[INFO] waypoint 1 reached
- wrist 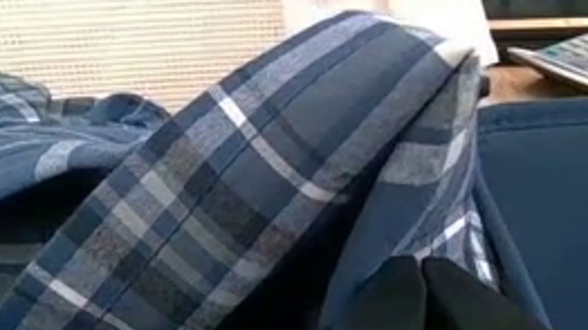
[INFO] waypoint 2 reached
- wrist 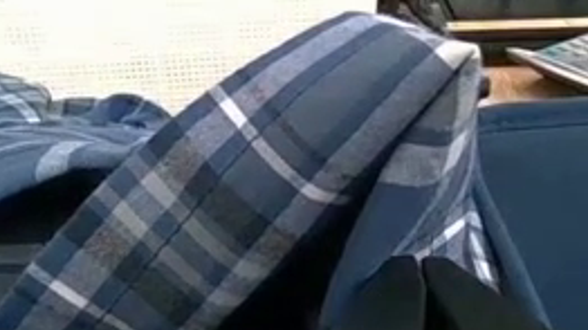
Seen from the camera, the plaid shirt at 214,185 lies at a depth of 10.8cm.
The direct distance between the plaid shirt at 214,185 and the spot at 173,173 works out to 0.6cm.
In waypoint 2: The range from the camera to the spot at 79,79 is 41.3cm.
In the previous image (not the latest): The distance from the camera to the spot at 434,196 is 10.1cm.
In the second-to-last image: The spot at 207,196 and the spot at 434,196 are 3.2cm apart.
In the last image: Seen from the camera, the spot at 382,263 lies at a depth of 10.2cm.
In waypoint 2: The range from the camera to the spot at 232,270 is 11.1cm.
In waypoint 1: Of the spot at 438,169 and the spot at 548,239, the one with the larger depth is the spot at 548,239.
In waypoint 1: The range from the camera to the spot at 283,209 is 10.2cm.
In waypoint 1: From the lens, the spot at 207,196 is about 10.5cm away.
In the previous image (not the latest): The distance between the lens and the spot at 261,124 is 10.2cm.
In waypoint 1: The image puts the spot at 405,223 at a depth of 10.0cm.
